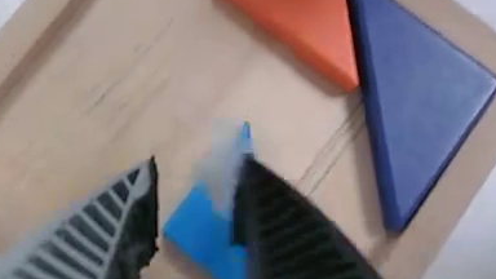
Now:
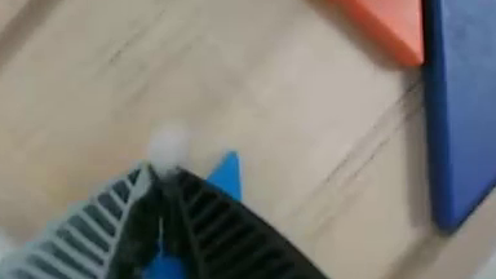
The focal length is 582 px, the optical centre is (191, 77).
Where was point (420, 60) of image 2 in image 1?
[356, 83]
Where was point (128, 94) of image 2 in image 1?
[113, 129]
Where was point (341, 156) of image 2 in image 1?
[299, 172]
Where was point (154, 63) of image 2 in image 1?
[134, 101]
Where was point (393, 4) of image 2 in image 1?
[329, 39]
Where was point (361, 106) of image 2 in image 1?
[312, 127]
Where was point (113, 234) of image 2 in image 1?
on the gripper
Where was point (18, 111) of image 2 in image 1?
[19, 149]
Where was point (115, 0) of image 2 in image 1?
[99, 51]
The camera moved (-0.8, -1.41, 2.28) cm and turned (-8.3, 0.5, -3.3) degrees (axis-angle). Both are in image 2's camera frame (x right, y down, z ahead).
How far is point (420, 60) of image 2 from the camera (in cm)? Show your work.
Match in image 1: (356, 83)
Lens distortion: small
With the camera's turn undone = (356, 83) rotated by (8.3, -0.5, 3.3) degrees = (354, 8)
Disparity in x = 354 - 420 = -66 px
Pixels from centre = 354 - 191 = 163 px
Depth = (focal length × move right - pixels from centre × move ahead) / disparity = (582 × (-0.8) - 163 × 2.28) / (-66) = (-465.6 - 371.64) / (-66) = -837.24 / (-66) = 12.7 cm
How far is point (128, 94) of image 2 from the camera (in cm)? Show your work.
Match in image 1: (113, 129)
Lens distortion: small
With the camera's turn undone = (113, 129) rotated by (8.3, -0.5, 3.3) degrees = (108, 40)
Disparity in y = 40 - 94 = -54 px
Pixels from centre = 40 - 77 = -37 px
Depth = (focal length × move down - pixels from centre × move ahead) / disparity = (582 × (-1.41) - (-37) × 2.28) / (-54) = (-820.62 - (-84.36)) / (-54) = -736.26 / (-54) = 13.6 cm
